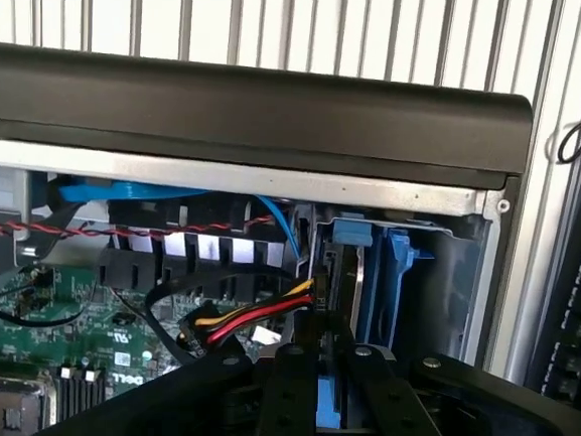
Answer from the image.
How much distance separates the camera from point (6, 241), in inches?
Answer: 9.7 inches.
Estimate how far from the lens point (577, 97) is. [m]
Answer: 0.310 meters.
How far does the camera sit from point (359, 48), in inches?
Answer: 12.3 inches.
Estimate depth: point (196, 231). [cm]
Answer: 22.1 centimeters.
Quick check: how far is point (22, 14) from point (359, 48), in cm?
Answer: 27.3 centimeters.
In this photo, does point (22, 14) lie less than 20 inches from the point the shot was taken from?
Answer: Yes.
